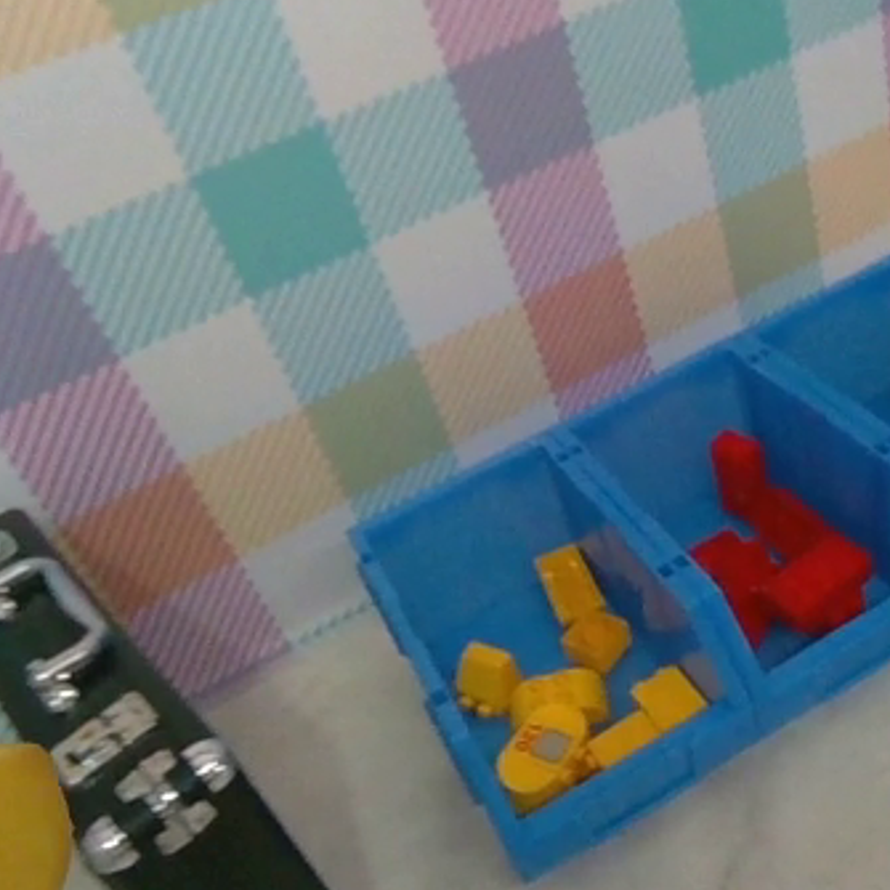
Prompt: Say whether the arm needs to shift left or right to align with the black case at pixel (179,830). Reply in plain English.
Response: Compared with the jaws, the black case at pixel (179,830) is off to the left.

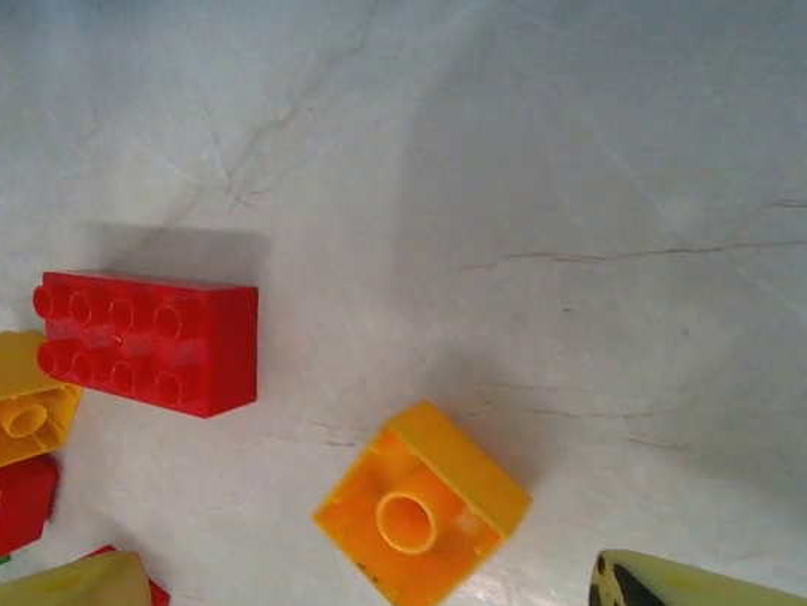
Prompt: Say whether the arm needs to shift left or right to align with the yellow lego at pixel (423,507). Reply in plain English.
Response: Compared with the jaws, the yellow lego at pixel (423,507) is off to the right.

